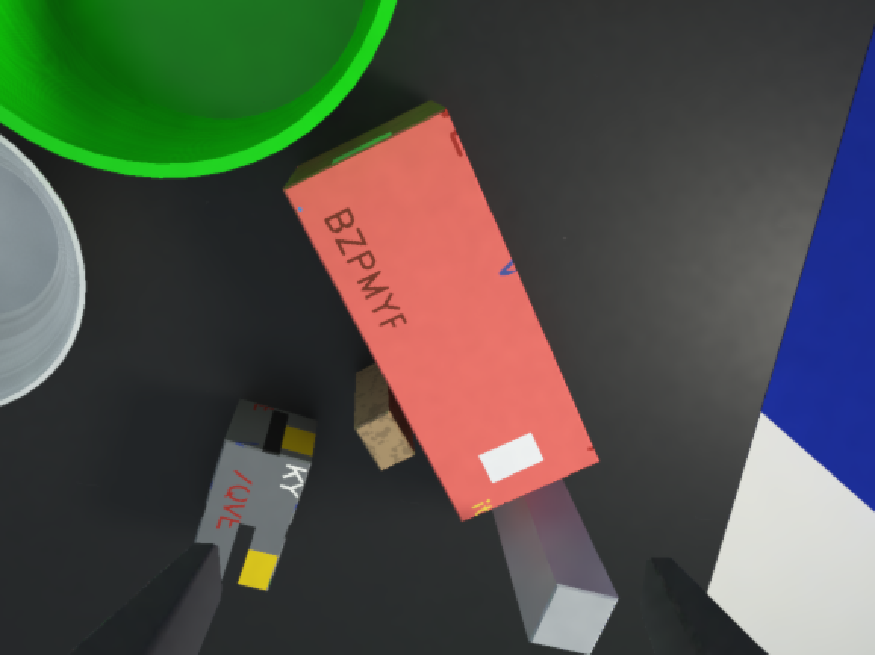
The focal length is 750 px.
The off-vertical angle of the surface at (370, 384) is 0 degrees.
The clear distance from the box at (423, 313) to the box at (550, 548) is 17 mm.
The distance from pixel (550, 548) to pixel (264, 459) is 125 mm.
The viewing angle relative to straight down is 20 degrees.
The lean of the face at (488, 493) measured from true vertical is 90 degrees.
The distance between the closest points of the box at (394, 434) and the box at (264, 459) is 28 mm.
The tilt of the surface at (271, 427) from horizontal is 90 degrees.
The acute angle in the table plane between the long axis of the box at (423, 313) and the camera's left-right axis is 65 degrees.
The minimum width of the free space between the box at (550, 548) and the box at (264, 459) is 96 mm.
